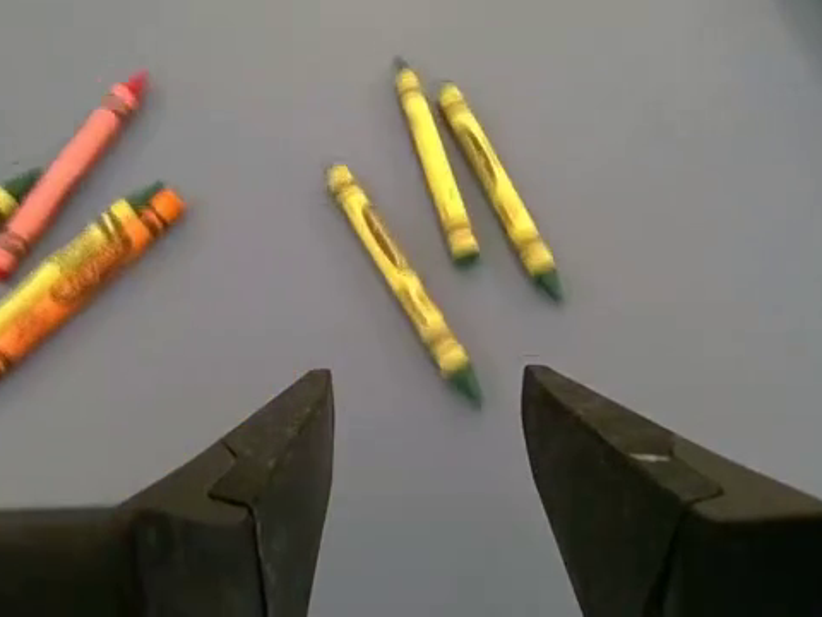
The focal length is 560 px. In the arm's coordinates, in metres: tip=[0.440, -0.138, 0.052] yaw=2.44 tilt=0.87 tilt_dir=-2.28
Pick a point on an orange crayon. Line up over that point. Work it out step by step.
Orange crayon: at (76, 288)
Going straight down, the gripper lands at: (410, 465)
Offset right in the image ≈ -0.099 m
Offset up in the image ≈ 0.050 m
Image right, in the arm's axes = (cos(yaw), sin(yaw)) = (cos(2.44), sin(2.44)) = (-0.764, 0.645)
Image up, in the arm's axes = (-sin(yaw), cos(yaw)) = (-0.645, -0.764)
Move = offset right * image right + offset up * image up = -0.099 * (-0.764, 0.645) + 0.050 * (-0.645, -0.764) = (0.043, -0.102) m
Target = tip + move = (0.440, -0.138) + (0.043, -0.102) = (0.483, -0.240) m
Length of the move = sqrt(0.043^2 + (-0.102)^2) = 0.111 m
Lined up before moving (within 0.02 m)? 0.111 >= 0.02, so no
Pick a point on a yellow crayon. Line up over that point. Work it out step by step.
Yellow crayon: at (399, 275)
Going straight down, the gripper lands at: (410, 465)
Offset right in the image ≈ -0.002 m
Offset up in the image ≈ 0.056 m
Image right, in the arm's axes = (cos(yaw), sin(yaw)) = (cos(2.44), sin(2.44)) = (-0.764, 0.645)
Image up, in the arm's axes = (-sin(yaw), cos(yaw)) = (-0.645, -0.764)
Move = offset right * image right + offset up * image up = -0.002 * (-0.764, 0.645) + 0.056 * (-0.645, -0.764) = (-0.035, -0.044) m
Target = tip + move = (0.440, -0.138) + (-0.035, -0.044) = (0.405, -0.182) m
Length of the move = sqrt((-0.035)^2 + (-0.044)^2) = 0.056 m
Lined up before moving (within 0.02 m)? 0.056 >= 0.02, so no
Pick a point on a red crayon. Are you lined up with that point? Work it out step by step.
Red crayon: at (7, 249)
Going straight down, the gripper lands at: (410, 465)
Offset right in the image ≈ -0.125 m
Offset up in the image ≈ 0.063 m
Image right, in the arm's axes = (cos(yaw), sin(yaw)) = (cos(2.44), sin(2.44)) = (-0.764, 0.645)
Image up, in the arm's axes = (-sin(yaw), cos(yaw)) = (-0.645, -0.764)
Move = offset right * image right + offset up * image up = -0.125 * (-0.764, 0.645) + 0.063 * (-0.645, -0.764) = (0.055, -0.129) m
Target = tip + move = (0.440, -0.138) + (0.055, -0.129) = (0.495, -0.267) m
Length of the move = sqrt(0.055^2 + (-0.129)^2) = 0.140 m
Lined up (within 0.02 m)? 0.140 >= 0.02, so no
